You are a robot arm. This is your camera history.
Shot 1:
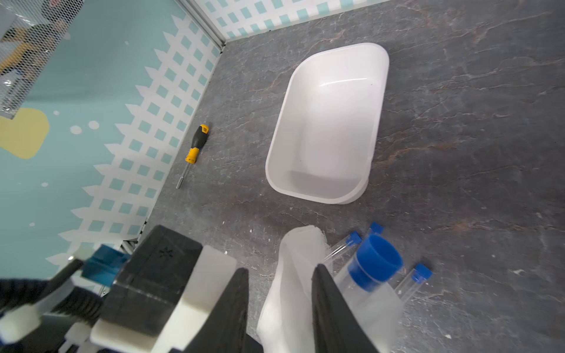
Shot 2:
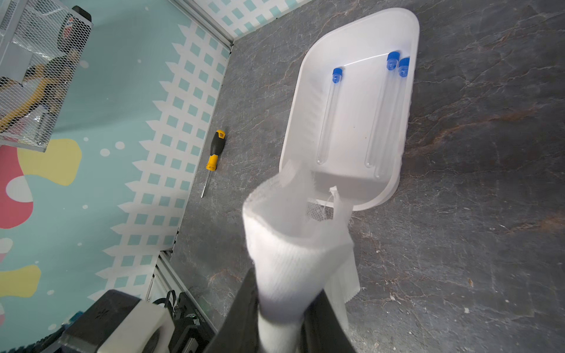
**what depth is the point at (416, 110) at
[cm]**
26.5

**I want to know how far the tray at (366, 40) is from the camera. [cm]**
30.3

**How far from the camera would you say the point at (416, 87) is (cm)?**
27.3

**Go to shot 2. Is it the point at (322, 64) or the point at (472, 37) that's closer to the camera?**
point at (472, 37)

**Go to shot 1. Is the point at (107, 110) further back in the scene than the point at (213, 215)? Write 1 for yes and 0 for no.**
1

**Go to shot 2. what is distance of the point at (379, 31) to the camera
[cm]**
28.3

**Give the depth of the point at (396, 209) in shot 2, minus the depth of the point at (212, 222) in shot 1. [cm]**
-20.1

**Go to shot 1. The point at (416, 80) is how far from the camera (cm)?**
32.0

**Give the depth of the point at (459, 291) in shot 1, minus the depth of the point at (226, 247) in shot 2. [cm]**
-22.8

